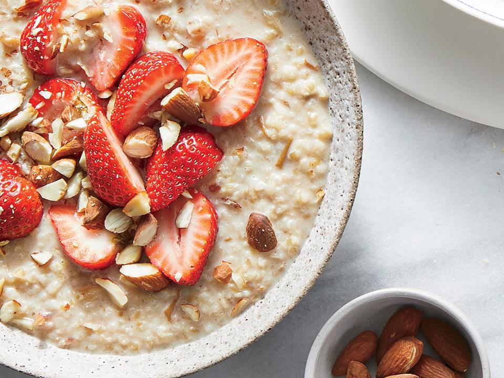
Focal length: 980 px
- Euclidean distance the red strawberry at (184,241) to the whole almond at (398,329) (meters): 0.082
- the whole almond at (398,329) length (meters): 0.023
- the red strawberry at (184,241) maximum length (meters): 0.029
